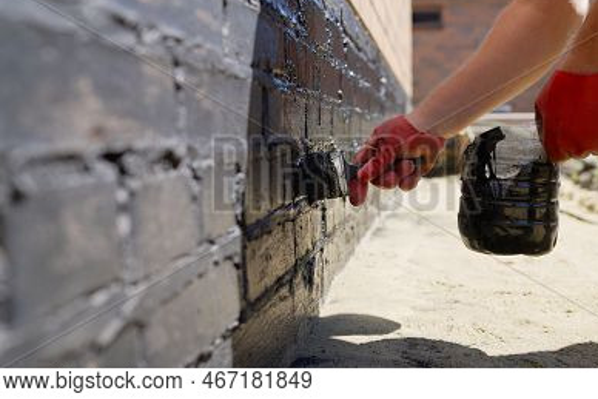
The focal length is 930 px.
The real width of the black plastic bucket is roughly 12.6 centimeters.
